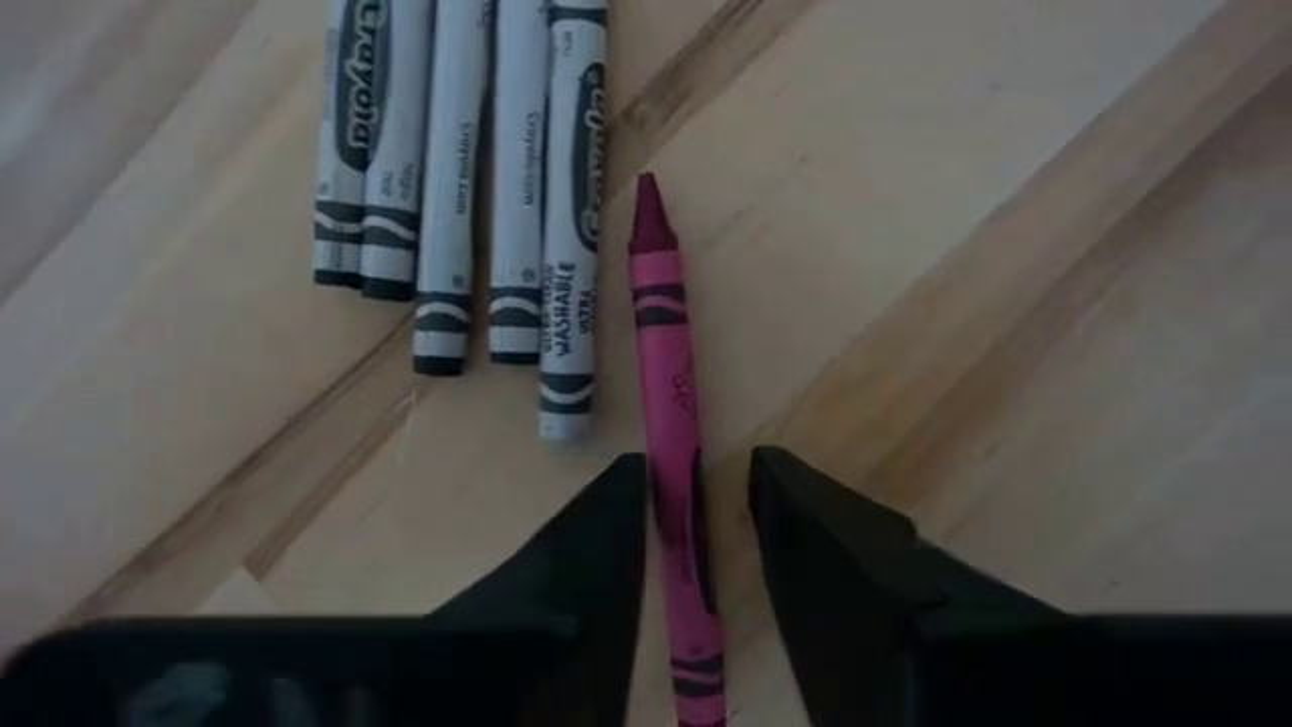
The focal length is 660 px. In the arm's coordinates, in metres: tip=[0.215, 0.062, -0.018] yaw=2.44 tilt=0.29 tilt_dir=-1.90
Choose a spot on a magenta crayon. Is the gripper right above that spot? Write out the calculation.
Magenta crayon: pixel (663, 346)
Where the gripper would land: (710, 483)
Gap right in the image ~ -0.007 m
Gap up in the image ~ 0.023 m
Image right, in the arm's axes = (cos(yaw), sin(yaw)) = (cos(2.44), sin(2.44)) = (-0.764, 0.645)
Image up, in the arm's axes = (-sin(yaw), cos(yaw)) = (-0.645, -0.764)
Move = gap right * image right + gap up * image up = -0.007 * (-0.764, 0.645) + 0.023 * (-0.645, -0.764) = (-0.009, -0.022) m
New position = tip + move = (0.215, 0.062) + (-0.009, -0.022) = (0.206, 0.040) m
Distance to move = sqrt((-0.009)**2 + (-0.022)**2) = 0.024 m
Lined up (within 0.02 m)? 0.024 >= 0.02, so no
